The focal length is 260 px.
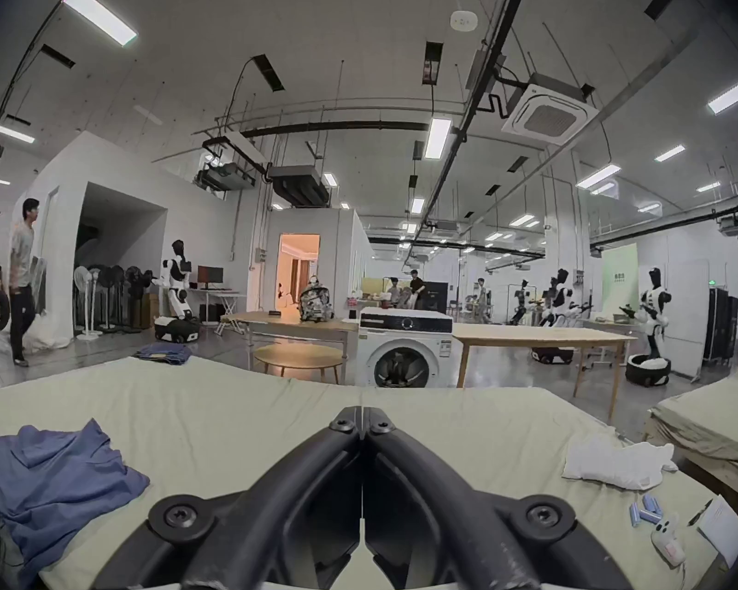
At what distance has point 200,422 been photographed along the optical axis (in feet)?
1.934

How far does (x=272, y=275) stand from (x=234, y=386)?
6.238 m

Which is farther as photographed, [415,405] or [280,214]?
[280,214]

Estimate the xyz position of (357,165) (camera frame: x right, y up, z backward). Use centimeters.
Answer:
(-38.1, 442.6, -828.0)

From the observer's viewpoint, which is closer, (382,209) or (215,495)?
(215,495)

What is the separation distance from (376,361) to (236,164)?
5611 millimetres

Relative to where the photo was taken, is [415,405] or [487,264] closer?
[415,405]

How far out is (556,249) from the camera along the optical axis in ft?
18.431

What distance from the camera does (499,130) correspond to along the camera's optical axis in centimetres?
531.1

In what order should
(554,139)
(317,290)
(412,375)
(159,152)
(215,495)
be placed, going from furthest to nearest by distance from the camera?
(159,152) → (554,139) → (317,290) → (412,375) → (215,495)

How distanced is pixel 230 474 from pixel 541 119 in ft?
13.501

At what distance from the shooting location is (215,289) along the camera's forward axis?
204.18 inches

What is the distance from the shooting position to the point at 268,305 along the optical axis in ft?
21.925

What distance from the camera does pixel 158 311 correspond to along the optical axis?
402.8 centimetres

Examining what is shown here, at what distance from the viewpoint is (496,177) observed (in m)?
7.757

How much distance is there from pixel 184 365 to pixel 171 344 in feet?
0.858

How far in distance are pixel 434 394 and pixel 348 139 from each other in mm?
7557

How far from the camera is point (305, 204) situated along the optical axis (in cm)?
651.9

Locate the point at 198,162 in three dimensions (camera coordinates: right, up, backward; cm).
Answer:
(-448.0, 351.0, -537.1)

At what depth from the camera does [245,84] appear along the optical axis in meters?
4.155

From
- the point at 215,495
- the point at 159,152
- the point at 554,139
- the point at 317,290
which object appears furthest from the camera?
the point at 159,152

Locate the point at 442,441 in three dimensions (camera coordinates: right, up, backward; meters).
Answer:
(0.210, -0.416, -0.652)

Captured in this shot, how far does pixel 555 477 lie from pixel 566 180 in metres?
7.852
